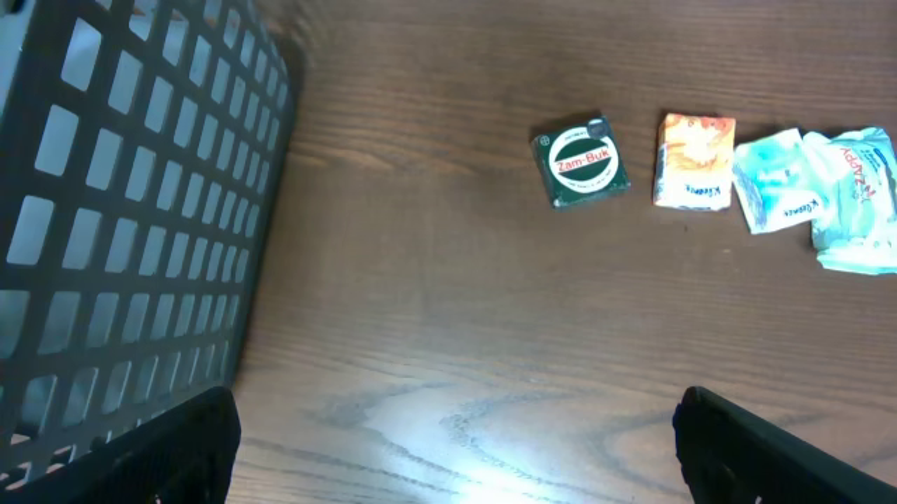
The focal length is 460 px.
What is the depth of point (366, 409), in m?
0.383
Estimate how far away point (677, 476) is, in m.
0.361
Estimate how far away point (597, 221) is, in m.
0.390
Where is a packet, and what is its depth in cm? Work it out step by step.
Location: (855, 230)
Endpoints: (848, 132), (861, 272)
Apparent size = √((861 − 848)² + (272 − 132)²) = 141 px
Actual size ≈ 11.1 cm
Distance from the camera = focal length × actual size ÷ apparent size = 460 × 11.1 ÷ 141 = 36.2 cm
